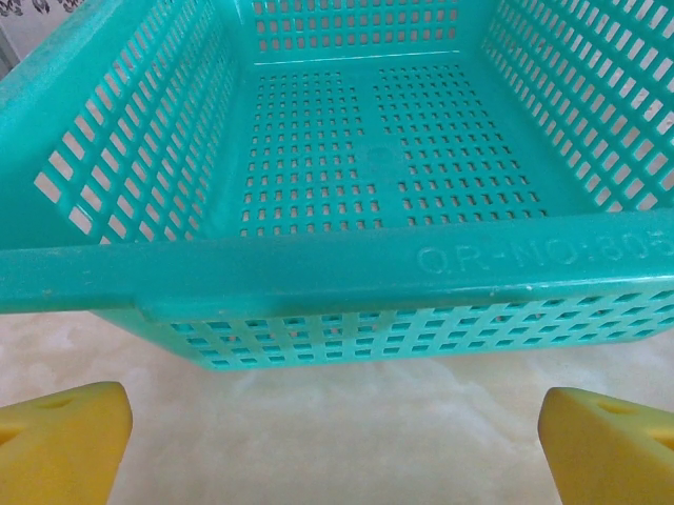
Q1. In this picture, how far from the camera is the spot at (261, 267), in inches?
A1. About 2.9 inches

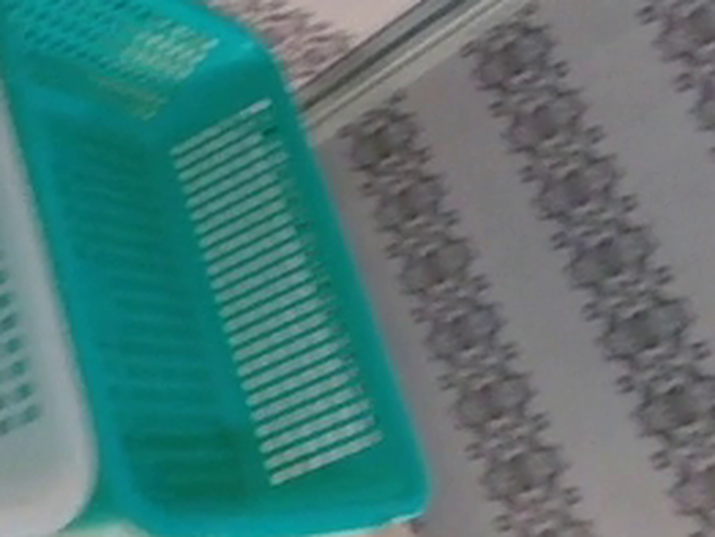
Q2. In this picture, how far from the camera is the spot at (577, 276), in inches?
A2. About 32.6 inches

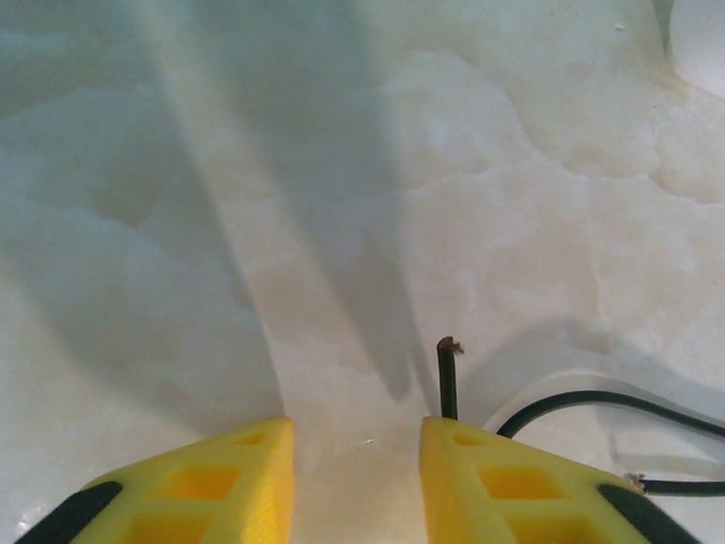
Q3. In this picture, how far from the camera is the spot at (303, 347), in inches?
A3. About 3.8 inches

